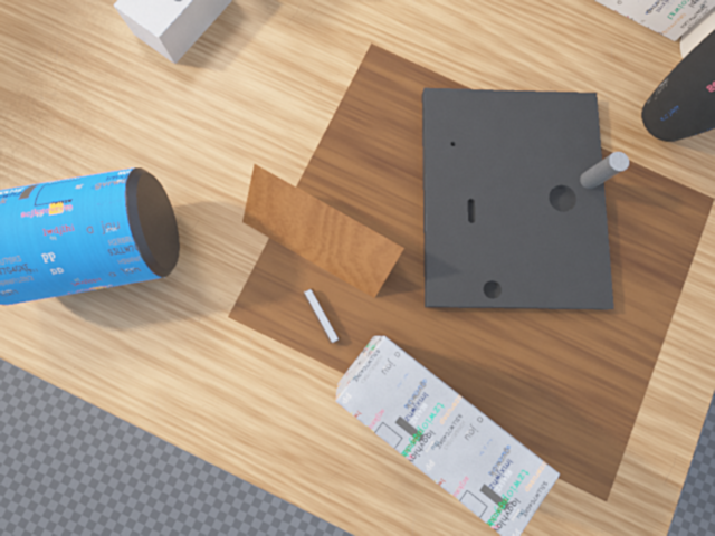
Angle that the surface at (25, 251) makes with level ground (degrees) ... 24 degrees
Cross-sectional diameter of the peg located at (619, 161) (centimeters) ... 1.4 cm
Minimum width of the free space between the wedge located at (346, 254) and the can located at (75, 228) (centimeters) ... 4.7 cm
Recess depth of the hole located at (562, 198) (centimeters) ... 0.8 cm
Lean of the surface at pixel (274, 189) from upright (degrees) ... 38 degrees
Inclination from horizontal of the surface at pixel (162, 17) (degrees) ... 0 degrees
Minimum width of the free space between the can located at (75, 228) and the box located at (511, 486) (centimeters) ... 13.7 cm
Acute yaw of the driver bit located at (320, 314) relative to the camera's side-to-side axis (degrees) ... 60 degrees
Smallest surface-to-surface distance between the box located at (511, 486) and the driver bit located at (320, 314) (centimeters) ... 1.9 cm
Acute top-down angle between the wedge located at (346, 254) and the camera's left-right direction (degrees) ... 30 degrees
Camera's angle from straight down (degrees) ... 9 degrees
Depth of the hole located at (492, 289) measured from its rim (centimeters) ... 0.8 cm
